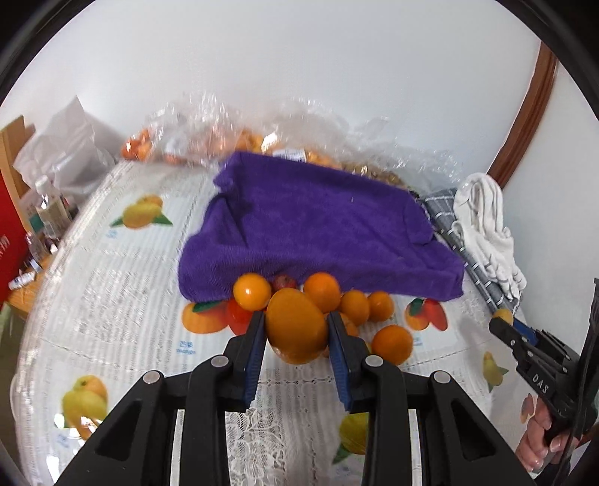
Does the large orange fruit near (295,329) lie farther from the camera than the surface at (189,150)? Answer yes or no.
No
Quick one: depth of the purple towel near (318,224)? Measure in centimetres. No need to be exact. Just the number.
30
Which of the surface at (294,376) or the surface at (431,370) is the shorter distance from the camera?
surface at (294,376)
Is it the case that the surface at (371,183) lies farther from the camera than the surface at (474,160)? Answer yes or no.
No
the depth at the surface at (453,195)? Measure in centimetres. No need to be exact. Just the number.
44
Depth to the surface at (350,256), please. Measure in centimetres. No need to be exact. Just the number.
29
